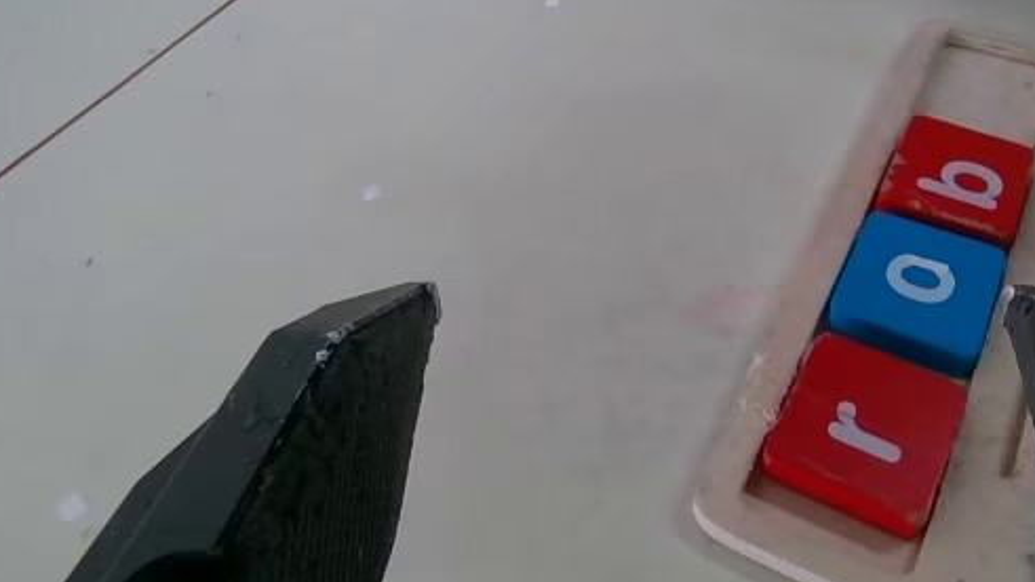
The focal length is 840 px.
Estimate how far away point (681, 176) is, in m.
0.219
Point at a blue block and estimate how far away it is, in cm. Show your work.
Pixel: (920, 287)
Endpoints: (844, 267), (990, 316)
Span in pixels = √((990 − 844)² + (316 − 267)²) = 154 px
Real span ≈ 3.2 cm
Distance = focal length × real span ÷ span in pixels = 840 × 3.2 ÷ 154 = 17.5 cm
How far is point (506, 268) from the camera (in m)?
0.201
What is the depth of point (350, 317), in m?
0.083
